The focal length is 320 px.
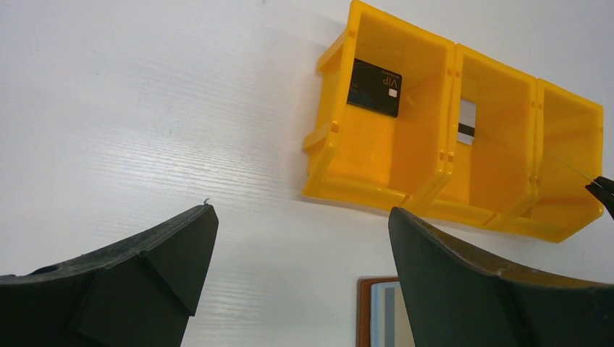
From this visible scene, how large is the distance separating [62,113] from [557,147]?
566mm

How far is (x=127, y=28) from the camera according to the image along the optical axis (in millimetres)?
282

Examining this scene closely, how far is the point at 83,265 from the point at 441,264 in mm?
93

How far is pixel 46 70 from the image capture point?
257 millimetres

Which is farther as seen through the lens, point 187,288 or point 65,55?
point 65,55

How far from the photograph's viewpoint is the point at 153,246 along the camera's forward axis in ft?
0.305

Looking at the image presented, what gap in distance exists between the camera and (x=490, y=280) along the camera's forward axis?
0.064 m

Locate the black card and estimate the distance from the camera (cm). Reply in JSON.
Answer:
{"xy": [374, 88], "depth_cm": 35.7}

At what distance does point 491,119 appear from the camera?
1.278 ft

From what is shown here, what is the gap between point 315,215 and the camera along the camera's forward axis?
327mm

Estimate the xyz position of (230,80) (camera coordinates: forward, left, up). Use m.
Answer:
(0.309, 0.080, 0.095)

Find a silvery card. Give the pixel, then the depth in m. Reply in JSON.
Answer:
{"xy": [468, 116], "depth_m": 0.407}

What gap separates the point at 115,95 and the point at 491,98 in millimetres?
412

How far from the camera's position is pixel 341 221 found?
0.337 m

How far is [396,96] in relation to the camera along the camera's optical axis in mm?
366

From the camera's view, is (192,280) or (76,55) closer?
(192,280)

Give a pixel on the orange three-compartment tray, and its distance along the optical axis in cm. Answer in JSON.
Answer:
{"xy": [347, 188], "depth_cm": 29.7}

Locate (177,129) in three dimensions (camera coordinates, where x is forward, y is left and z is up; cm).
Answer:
(28.8, 12.3, 4.4)

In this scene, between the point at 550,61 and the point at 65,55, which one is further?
the point at 550,61

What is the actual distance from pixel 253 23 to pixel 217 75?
0.070 m
